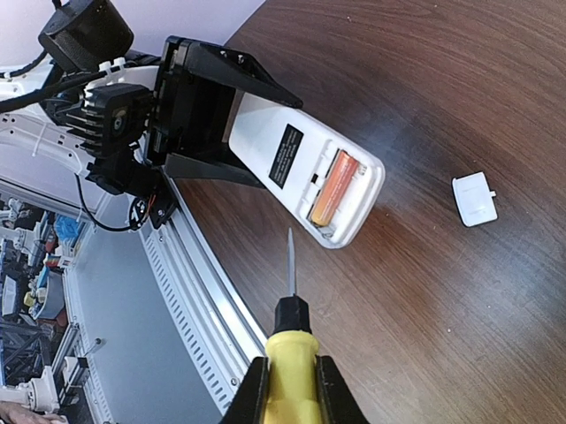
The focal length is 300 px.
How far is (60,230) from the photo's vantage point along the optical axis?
753 mm

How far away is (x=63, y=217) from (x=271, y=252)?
0.788m

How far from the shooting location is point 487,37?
0.275 metres

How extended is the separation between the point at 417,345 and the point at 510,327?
0.089 meters

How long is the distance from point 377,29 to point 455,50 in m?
0.128

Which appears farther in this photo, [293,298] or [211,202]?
[211,202]

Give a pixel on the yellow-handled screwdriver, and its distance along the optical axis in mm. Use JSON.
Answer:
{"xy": [293, 344], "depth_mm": 89}

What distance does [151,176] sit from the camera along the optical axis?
0.521 m

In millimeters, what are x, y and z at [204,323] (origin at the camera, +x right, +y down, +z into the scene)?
(-114, 157, 383)

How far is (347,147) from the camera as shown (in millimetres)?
146

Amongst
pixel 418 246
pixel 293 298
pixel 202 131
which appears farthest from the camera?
pixel 418 246

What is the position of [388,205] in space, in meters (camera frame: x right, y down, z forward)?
(0.104, -0.005, 0.298)

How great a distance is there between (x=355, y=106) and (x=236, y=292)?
0.924 feet

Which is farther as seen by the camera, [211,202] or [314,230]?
[211,202]

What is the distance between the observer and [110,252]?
1.976 feet

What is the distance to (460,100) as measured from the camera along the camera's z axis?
0.281 metres

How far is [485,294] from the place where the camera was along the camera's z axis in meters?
0.220

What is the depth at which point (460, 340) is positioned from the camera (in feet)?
0.724

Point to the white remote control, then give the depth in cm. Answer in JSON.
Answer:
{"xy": [301, 168], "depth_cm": 16.7}
